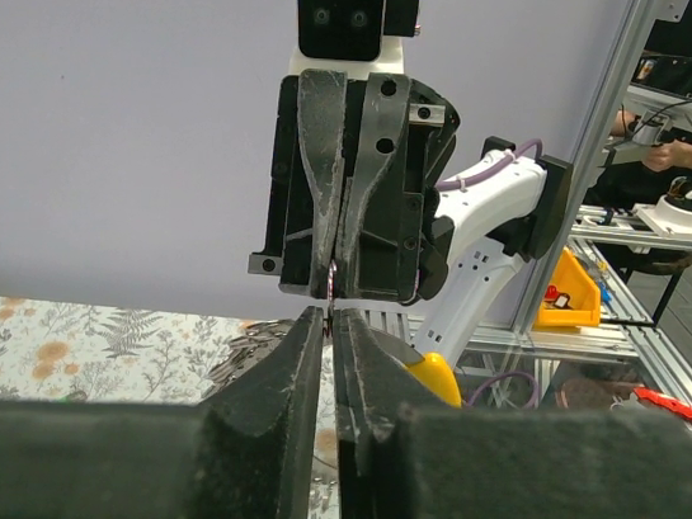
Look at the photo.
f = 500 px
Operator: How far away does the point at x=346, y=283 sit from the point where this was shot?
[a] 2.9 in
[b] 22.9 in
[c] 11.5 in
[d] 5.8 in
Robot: d
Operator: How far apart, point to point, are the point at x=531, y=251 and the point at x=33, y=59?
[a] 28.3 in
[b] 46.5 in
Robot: a
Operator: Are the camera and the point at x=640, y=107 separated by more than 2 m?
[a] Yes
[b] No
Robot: b
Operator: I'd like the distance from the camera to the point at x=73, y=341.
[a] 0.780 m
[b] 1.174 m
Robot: a
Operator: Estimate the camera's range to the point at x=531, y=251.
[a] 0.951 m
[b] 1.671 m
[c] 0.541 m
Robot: c
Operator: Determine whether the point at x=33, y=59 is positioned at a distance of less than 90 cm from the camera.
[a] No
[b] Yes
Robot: b
